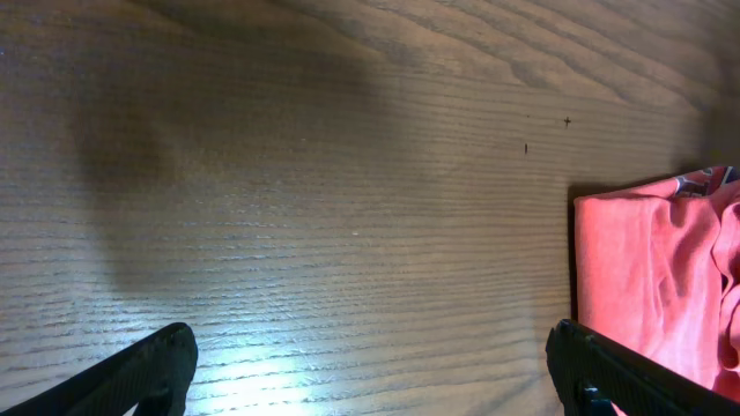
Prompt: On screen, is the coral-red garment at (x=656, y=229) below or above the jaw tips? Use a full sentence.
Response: The coral-red garment at (x=656, y=229) appears above the jaw tips in the photo.

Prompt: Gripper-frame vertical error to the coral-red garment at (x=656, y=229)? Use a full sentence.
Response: The up/down offset of the coral-red garment at (x=656, y=229) from the tool axis, in gripper coordinates, is 0.052 m down.

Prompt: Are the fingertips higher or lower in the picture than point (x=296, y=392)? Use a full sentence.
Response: The fingertips are higher in the picture.

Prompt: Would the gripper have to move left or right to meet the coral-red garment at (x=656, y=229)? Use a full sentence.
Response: Aligning the TCP with the coral-red garment at (x=656, y=229) requires a shift to the right.

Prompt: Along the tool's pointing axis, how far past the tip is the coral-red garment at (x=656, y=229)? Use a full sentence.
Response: Along the gripper's pointing direction, the coral-red garment at (x=656, y=229) lies ahead of the fingertips by 0.150 m.

